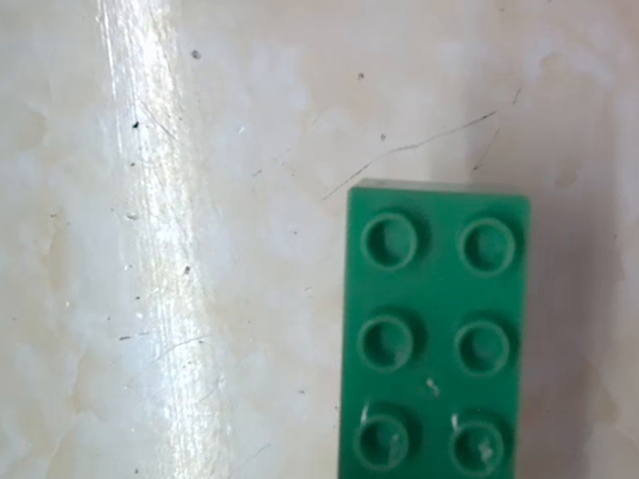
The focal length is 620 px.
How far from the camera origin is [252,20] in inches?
7.05

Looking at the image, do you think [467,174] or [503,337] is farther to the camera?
[467,174]

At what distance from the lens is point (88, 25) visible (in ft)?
0.61

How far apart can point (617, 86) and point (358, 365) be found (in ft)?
0.38

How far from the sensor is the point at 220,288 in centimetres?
19.1

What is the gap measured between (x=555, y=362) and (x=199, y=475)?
0.364 ft

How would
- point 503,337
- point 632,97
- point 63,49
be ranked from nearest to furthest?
1. point 503,337
2. point 632,97
3. point 63,49

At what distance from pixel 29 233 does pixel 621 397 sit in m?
0.18

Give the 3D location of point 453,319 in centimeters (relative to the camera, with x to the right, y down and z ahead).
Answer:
(2.3, 1.2, 10.4)

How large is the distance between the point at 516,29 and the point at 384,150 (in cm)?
5.0

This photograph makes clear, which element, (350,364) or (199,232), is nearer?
(350,364)

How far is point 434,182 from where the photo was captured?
17.8 cm

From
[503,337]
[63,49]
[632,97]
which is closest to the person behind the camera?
[503,337]

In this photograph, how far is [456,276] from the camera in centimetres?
10.3

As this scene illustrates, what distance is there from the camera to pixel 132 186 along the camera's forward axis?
0.19 m

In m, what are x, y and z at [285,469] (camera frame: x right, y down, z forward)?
(-0.008, 0.064, 0.195)

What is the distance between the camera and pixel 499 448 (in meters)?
0.10

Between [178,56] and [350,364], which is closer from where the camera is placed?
[350,364]

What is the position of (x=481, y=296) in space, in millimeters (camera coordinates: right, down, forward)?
(28, 9, 103)

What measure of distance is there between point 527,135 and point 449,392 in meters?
0.09

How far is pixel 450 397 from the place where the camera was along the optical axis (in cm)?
10.6

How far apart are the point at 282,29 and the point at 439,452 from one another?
4.66 inches

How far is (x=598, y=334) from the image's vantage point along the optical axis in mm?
177
